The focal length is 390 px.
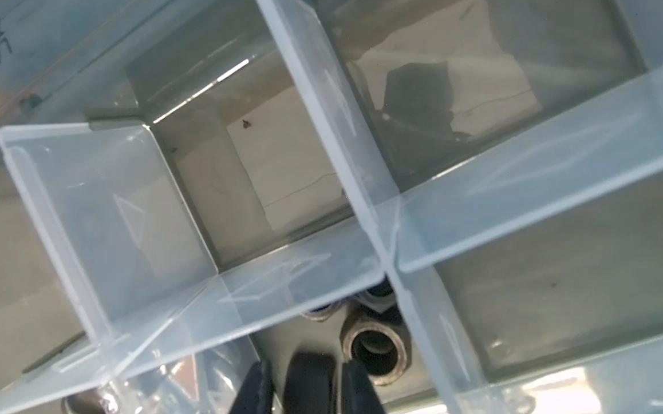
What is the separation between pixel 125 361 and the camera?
0.098 metres

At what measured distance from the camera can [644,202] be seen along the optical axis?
0.371 feet

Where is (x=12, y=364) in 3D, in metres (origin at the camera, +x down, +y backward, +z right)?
(0.053, -0.138, -0.115)

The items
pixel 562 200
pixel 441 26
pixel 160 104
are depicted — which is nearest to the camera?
pixel 562 200

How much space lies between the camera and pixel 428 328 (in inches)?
3.10

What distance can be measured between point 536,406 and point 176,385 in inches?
4.09

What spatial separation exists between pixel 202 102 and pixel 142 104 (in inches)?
0.84

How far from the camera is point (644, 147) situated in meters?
0.067

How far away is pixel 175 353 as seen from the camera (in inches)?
3.53

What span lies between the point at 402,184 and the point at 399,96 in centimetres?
2.6

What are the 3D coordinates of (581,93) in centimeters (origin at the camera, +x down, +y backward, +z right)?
(-3.0, -11.0, 6.9)

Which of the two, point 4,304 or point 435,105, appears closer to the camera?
point 435,105

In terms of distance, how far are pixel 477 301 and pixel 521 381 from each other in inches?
1.01

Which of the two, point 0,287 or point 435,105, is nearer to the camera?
point 435,105

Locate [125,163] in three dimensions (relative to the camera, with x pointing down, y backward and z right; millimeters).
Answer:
(-14, -120, -67)

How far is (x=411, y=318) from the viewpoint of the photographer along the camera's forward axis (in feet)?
0.246

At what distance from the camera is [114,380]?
0.314ft

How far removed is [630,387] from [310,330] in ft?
0.300

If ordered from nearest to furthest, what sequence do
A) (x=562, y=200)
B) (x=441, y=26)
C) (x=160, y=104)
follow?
(x=562, y=200) → (x=441, y=26) → (x=160, y=104)

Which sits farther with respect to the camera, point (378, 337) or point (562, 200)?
point (378, 337)

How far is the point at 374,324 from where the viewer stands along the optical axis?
12.4 cm

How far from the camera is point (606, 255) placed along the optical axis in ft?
0.388

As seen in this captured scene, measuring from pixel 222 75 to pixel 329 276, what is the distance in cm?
8.0
